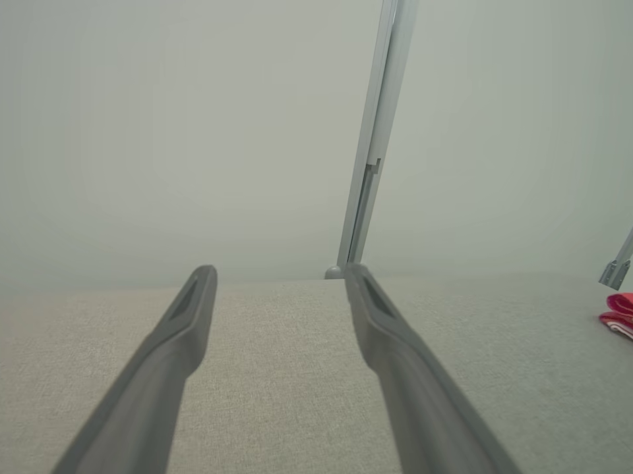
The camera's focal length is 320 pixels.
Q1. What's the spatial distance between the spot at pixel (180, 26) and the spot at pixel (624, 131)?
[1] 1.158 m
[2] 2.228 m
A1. 1

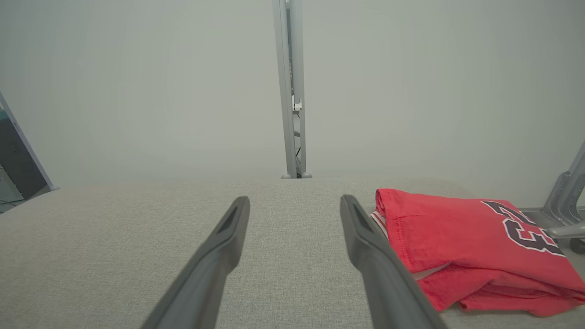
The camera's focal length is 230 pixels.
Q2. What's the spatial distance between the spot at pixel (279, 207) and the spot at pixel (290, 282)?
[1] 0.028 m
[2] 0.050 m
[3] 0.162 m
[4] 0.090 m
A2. 3

